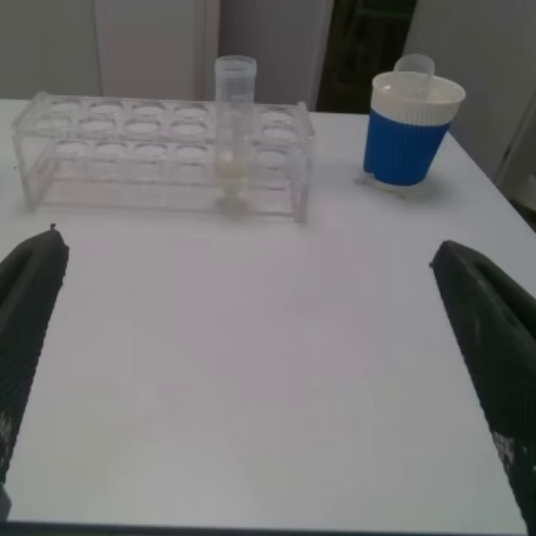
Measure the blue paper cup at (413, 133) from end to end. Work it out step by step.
True size ≈ 10.0 cm
Edge pixels: (407, 187), (420, 73)
Apparent size = √((420 − 407)² + (187 − 73)²) = 115 px
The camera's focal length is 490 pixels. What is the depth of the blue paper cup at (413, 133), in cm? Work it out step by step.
Distance from the camera = focal length × true size ÷ apparent size = 490 × 10.0 ÷ 115 = 42.6 cm
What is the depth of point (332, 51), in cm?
268.7
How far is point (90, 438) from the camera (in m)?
0.255
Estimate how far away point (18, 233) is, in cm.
39.1
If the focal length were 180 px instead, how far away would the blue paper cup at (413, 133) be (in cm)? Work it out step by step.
Distance from the camera = focal length × true size ÷ apparent size = 180 × 10.0 ÷ 115 = 15.7 cm
